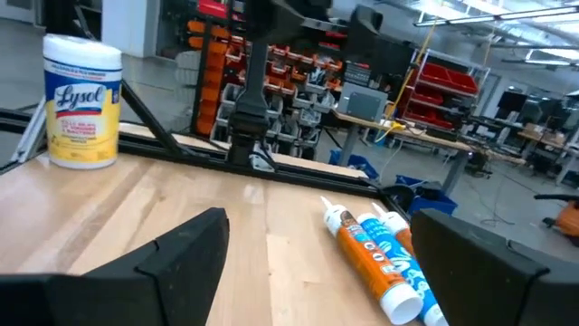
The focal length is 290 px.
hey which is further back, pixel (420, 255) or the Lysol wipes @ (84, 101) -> the Lysol wipes @ (84, 101)
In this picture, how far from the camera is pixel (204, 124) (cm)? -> 264.2 centimeters
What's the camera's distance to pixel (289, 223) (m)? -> 0.531 meters
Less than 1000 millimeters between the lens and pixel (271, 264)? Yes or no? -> yes
